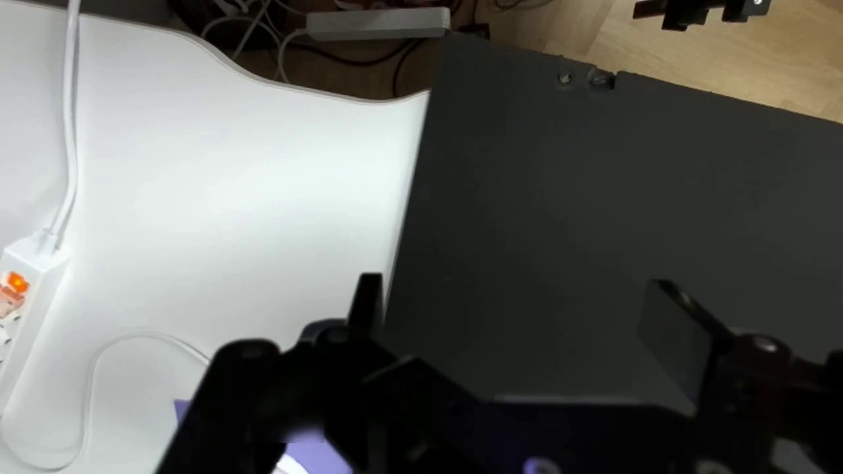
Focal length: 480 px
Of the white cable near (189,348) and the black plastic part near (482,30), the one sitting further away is the black plastic part.
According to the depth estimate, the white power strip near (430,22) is 107.2 cm from the camera.
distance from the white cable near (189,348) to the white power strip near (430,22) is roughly 83.4 cm
